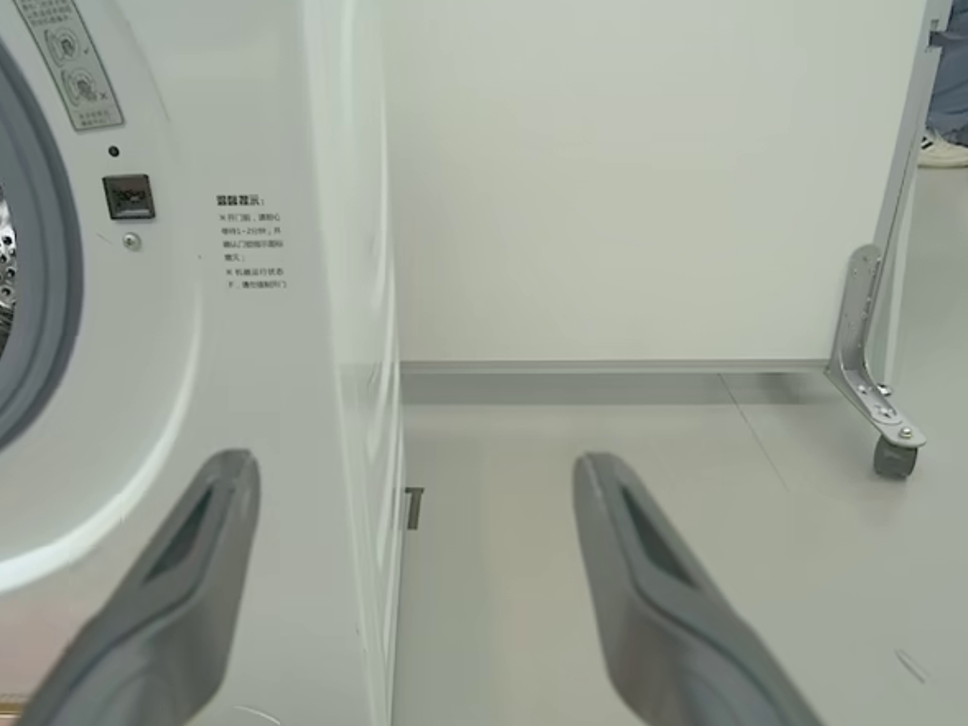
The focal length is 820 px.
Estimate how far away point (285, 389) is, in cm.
36.2
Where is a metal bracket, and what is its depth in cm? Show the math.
Position in the image: (850, 374)
Edges: (847, 276), (883, 439)
Span in the image = sqrt((883 - 847)^2 + (439 - 276)^2) = 167 px
True span ≈ 18.4 cm
Depth = focal length * true span / span in the image = 820 * 18.4 / 167 = 90.3 cm
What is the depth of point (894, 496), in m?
0.795
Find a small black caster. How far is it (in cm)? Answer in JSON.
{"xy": [893, 456], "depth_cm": 81.6}
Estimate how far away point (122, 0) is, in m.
0.287
